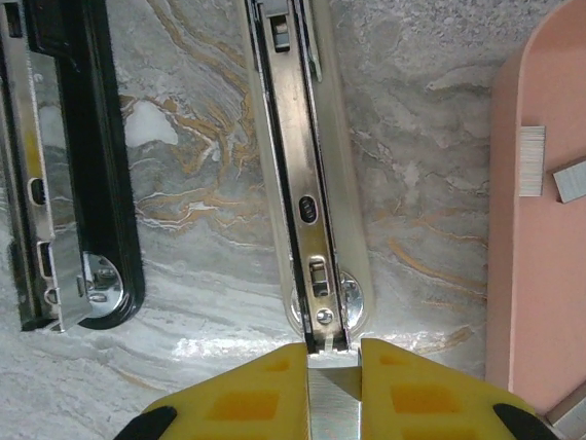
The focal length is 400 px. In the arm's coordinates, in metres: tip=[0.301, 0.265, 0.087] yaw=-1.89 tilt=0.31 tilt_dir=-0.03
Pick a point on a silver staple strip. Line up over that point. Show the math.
Silver staple strip: pixel (334, 405)
Spot straight below the gripper: (345, 299)
Error right in the picture ≈ 0.000 m
Error up in the picture ≈ -0.012 m
Picture right, in the arm's axes = (cos(yaw), sin(yaw)) = (cos(-1.89), sin(-1.89)) = (-0.314, -0.949)
Picture up, in the arm's axes = (-sin(yaw), cos(yaw)) = (0.949, -0.314)
Move = error right × picture right + error up × picture up = 0.000 × (-0.314, -0.949) + (-0.012) × (0.949, -0.314) = (-0.011, 0.004) m
Target = tip + move = (0.301, 0.265) + (-0.011, 0.004) = (0.290, 0.269) m
Distance to move = √((-0.011)² + 0.004²) = 0.012 m
Lined up before the move (within 0.02 m)? 0.012 < 0.02, so yes
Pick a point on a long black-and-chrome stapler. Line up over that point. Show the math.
Long black-and-chrome stapler: pixel (99, 170)
Spot straight below the gripper: (345, 299)
Error right in the picture ≈ -0.095 m
Error up in the picture ≈ 0.045 m
Picture right, in the arm's axes = (cos(yaw), sin(yaw)) = (cos(-1.89), sin(-1.89)) = (-0.314, -0.949)
Picture up, in the arm's axes = (-sin(yaw), cos(yaw)) = (0.949, -0.314)
Move = error right × picture right + error up × picture up = -0.095 × (-0.314, -0.949) + 0.045 × (0.949, -0.314) = (0.073, 0.076) m
Target = tip + move = (0.301, 0.265) + (0.073, 0.076) = (0.374, 0.341) m
Distance to move = √(0.073² + 0.076²) = 0.105 m
Lined up before the move (within 0.02 m)? 0.105 ≥ 0.02, so no
